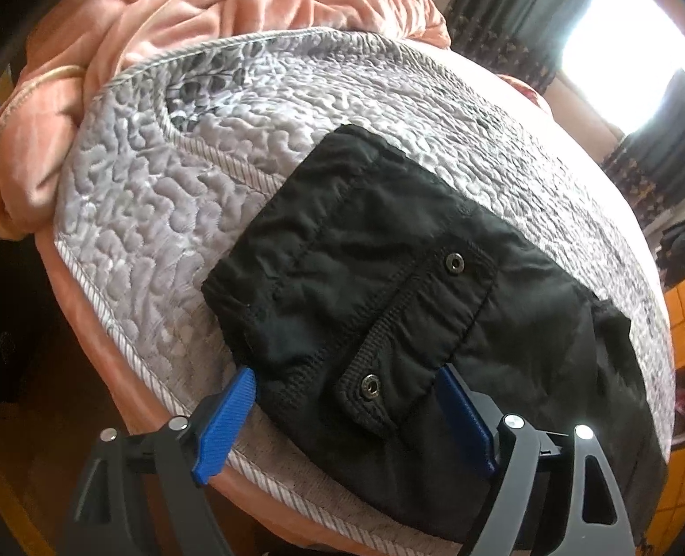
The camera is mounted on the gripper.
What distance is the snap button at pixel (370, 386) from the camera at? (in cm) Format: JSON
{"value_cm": 11.7}
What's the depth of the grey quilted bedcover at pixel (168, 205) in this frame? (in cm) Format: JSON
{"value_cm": 16.9}
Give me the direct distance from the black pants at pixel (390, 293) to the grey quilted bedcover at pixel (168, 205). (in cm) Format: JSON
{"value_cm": 17.1}
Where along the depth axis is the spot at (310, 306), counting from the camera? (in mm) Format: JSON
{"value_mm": 125}
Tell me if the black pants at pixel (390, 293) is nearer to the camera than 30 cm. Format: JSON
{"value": true}
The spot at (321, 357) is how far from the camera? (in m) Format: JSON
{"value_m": 0.122}
